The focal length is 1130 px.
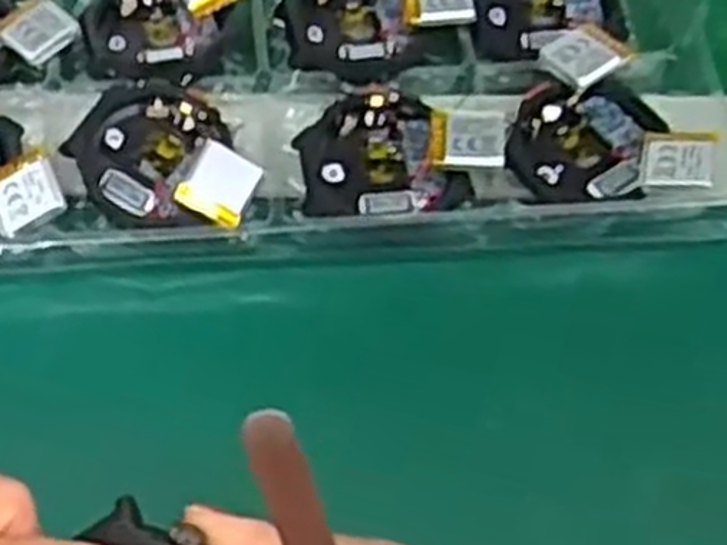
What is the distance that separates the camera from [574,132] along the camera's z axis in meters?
0.378

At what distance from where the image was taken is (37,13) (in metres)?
0.362

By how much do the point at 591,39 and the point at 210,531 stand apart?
0.727ft

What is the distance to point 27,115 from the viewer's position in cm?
36.5

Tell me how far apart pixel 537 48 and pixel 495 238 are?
7.2 cm

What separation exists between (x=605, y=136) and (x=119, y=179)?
15.7cm

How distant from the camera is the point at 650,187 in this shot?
0.356 meters

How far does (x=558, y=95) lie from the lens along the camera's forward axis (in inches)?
14.80

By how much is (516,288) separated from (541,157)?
1.75 inches

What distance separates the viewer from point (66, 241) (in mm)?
331

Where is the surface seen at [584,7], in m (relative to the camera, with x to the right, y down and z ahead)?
(0.076, -0.092, 0.399)

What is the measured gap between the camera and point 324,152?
1.190 feet

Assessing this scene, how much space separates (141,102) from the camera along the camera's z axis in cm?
35.3

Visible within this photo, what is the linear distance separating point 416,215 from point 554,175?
4.9 centimetres

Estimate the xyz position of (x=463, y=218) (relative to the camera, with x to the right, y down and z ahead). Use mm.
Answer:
(31, -17, 358)

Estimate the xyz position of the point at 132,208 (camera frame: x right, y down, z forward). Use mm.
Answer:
(-71, -20, 340)

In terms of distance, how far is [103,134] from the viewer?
35.0cm

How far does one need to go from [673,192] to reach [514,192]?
0.047 m
